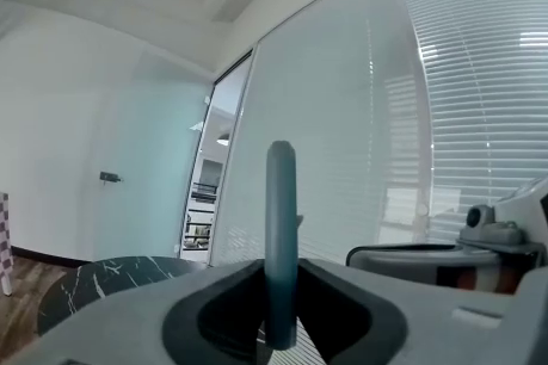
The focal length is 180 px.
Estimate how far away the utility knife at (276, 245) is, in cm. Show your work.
True size ≈ 1.8 cm
Edge pixels: (265, 245), (297, 246)
Size in pixels = √((297 - 265)² + (246 - 245)²) = 32 px
Distance from the camera = focal length · true size / size in pixels = 180 · 1.8 / 32 = 10.1 cm
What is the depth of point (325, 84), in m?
0.776
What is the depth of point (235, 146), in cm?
122.8
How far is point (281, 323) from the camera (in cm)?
8.5
